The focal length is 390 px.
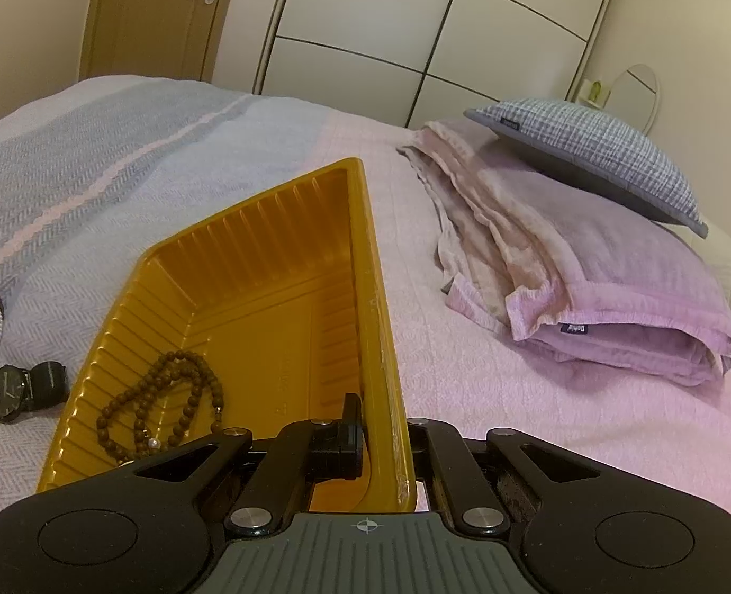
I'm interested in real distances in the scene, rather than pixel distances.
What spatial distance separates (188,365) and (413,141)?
0.818 metres

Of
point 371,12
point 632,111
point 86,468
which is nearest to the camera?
point 86,468

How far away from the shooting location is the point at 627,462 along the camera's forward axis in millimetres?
308

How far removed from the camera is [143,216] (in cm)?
40.3

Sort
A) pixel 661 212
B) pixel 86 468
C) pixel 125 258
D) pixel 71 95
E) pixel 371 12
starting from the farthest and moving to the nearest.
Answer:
1. pixel 371 12
2. pixel 71 95
3. pixel 661 212
4. pixel 125 258
5. pixel 86 468

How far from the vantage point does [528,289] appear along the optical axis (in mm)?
384

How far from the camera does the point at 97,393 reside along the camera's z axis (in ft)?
0.670

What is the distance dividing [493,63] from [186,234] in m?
2.199

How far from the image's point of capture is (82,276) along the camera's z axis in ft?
0.938

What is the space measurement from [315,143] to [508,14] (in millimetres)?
1786

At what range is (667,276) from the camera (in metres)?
0.375

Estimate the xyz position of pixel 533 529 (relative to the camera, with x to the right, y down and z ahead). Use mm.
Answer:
(26, 36, 50)

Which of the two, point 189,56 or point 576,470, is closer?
point 576,470

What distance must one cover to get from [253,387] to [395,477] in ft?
0.550

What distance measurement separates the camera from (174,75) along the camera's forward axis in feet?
5.808

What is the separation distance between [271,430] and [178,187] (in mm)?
415

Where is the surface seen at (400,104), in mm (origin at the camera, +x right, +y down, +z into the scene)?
(197, -1079, 2028)

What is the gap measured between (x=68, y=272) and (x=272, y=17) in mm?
2021

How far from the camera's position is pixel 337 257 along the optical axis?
0.297m

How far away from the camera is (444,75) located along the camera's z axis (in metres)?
1.923

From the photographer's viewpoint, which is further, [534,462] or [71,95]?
[71,95]

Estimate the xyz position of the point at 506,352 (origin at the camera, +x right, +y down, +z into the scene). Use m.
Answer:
(0.144, 0.056, 0.386)

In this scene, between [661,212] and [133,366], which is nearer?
[133,366]
